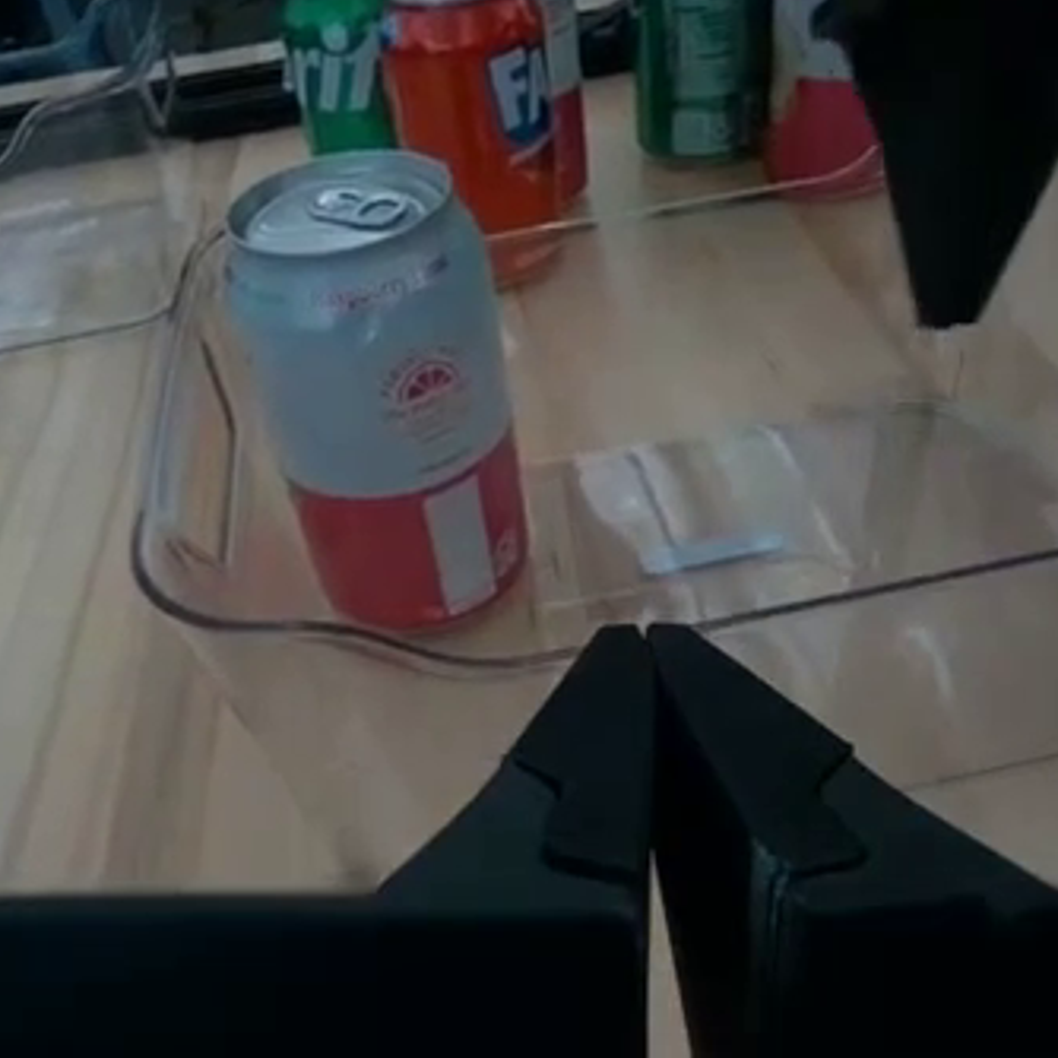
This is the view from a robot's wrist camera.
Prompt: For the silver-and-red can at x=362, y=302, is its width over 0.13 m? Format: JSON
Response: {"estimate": false}

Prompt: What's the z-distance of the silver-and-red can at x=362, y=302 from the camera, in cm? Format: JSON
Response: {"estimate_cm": 22.8}

